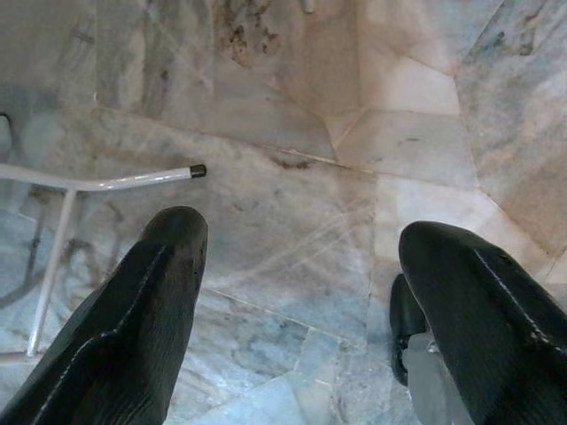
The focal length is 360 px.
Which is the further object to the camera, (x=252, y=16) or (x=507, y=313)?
(x=252, y=16)

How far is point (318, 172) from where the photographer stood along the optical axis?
0.69 meters

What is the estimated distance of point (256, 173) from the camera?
0.72 meters

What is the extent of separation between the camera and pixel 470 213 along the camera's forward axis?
0.62 m

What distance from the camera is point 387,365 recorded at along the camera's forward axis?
25.16 inches

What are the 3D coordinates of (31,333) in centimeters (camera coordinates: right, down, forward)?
(-46.8, 22.4, 65.8)

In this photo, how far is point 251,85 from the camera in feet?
2.41

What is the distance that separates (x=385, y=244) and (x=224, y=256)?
0.31 metres

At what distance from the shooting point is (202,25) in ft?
2.54

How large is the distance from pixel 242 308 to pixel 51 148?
1.977 feet

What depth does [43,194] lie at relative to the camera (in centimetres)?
84.6

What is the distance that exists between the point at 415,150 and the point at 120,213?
24.55 inches

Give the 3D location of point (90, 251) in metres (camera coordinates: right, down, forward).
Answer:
(-0.433, 0.089, 0.793)

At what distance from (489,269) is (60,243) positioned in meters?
0.81

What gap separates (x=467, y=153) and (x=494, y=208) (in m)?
0.10

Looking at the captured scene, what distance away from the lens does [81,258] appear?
0.80 meters

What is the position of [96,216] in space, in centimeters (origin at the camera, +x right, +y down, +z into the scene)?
(-42.6, 1.1, 80.2)

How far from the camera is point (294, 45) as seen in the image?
71.4 cm

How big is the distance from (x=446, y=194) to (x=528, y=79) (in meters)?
0.24

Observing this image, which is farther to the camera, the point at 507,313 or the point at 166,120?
the point at 166,120
